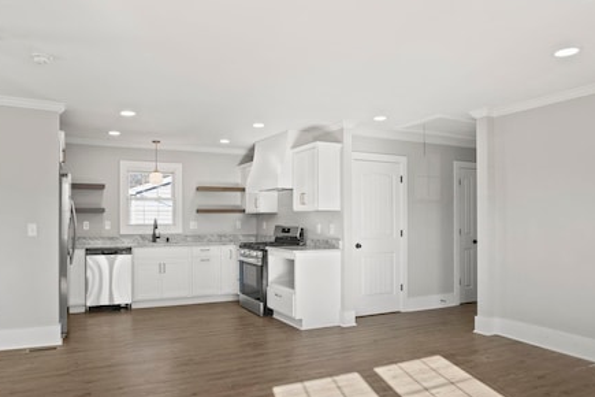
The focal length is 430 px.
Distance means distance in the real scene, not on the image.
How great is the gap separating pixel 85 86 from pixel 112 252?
2.71 m

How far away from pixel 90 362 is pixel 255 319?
222 centimetres

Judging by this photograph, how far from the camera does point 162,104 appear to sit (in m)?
4.42

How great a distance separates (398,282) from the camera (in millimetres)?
5957

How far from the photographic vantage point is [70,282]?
5.52 metres

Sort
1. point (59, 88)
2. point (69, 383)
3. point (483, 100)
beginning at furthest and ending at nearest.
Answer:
point (483, 100) > point (59, 88) > point (69, 383)

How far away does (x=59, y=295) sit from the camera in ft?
14.0

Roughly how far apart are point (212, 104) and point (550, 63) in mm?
2992

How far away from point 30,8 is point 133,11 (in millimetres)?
575

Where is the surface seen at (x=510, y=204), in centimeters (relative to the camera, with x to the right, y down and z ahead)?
(228, 7, 480)

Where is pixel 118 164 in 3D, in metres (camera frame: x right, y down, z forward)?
(-2.80, -0.52, 6.50)

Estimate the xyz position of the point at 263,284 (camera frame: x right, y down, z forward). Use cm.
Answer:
(-47, 115, 568)

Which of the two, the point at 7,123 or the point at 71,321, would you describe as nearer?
the point at 7,123

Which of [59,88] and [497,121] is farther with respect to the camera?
[497,121]

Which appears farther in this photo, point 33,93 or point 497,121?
point 497,121

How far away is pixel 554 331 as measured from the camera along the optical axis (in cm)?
436

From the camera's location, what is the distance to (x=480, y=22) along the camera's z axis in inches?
108

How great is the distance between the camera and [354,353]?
13.4ft

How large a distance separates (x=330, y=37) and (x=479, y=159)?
113 inches

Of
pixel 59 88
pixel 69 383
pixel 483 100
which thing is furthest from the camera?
pixel 483 100

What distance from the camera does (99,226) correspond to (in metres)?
6.33

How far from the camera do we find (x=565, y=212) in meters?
4.31

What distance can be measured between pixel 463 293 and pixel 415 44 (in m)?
4.58
